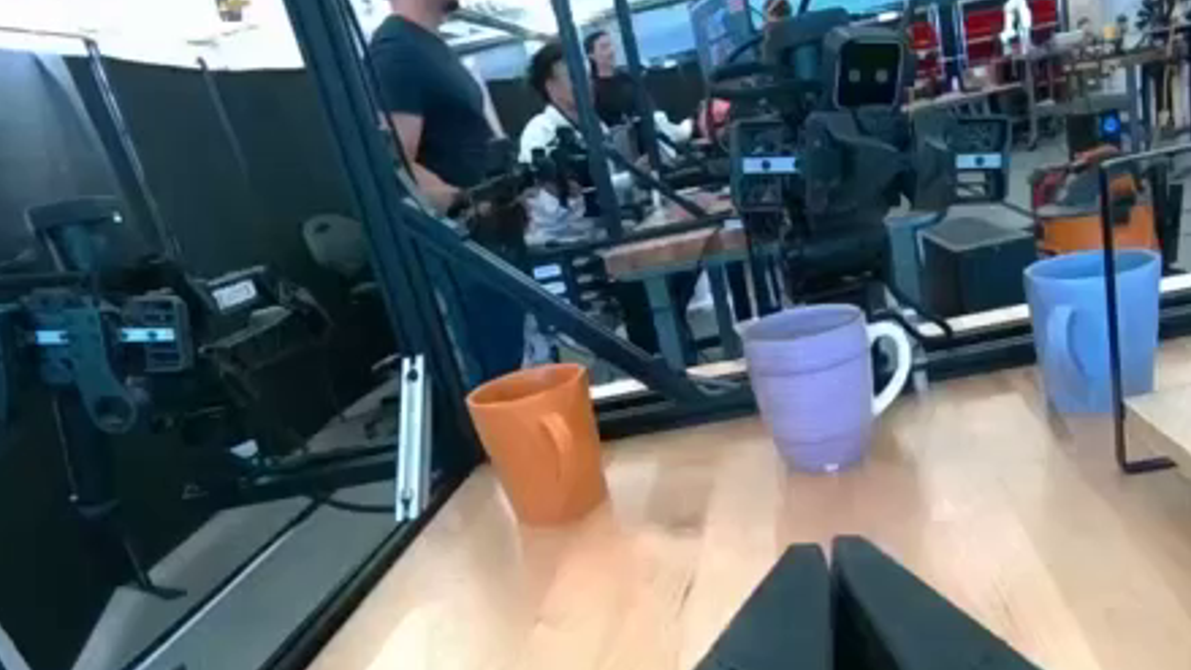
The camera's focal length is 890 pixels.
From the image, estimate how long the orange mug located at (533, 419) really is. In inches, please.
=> 4.6 in.
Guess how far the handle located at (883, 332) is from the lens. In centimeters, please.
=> 62.3 cm.
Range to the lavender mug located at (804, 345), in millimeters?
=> 570 mm.
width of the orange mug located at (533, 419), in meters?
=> 0.077 m.
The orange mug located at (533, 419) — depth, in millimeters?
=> 592 mm.
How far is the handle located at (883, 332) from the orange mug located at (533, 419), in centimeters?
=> 24.9 cm.
